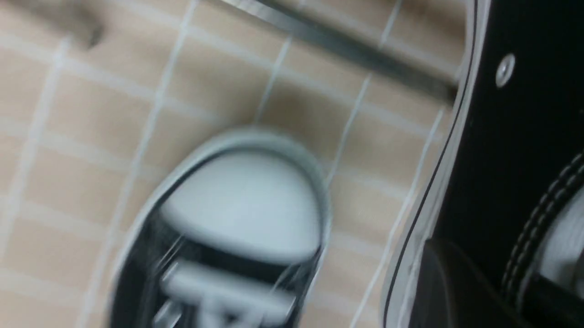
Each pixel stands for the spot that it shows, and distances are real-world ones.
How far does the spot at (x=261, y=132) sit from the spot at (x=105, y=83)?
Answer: Just about 8.0 cm.
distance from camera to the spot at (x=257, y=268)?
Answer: Its depth is about 17.1 cm.
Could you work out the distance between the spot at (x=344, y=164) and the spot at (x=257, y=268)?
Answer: My estimate is 8.6 cm.
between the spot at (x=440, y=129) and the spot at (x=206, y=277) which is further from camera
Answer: The spot at (x=440, y=129) lies farther out.
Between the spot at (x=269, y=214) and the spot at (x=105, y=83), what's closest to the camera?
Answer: The spot at (x=269, y=214) is nearer.
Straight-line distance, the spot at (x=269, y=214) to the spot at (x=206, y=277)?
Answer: roughly 3.6 cm
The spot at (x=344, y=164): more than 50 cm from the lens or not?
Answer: nope
